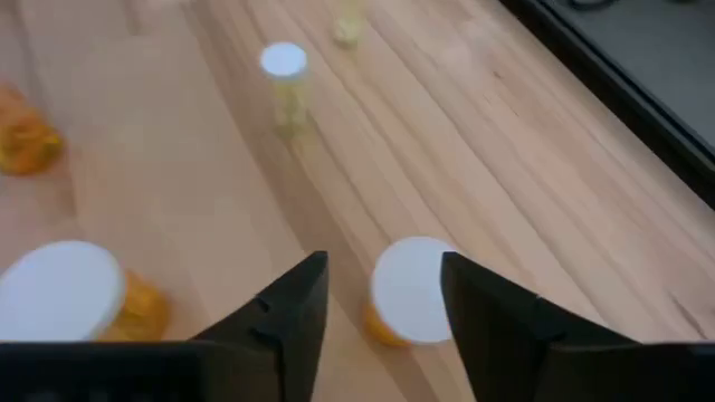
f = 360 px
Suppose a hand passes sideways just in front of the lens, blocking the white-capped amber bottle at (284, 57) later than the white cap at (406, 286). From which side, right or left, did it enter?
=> right
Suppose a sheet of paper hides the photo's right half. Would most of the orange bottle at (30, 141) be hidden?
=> no
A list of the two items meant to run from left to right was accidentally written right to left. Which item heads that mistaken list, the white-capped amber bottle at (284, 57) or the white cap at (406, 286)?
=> the white cap
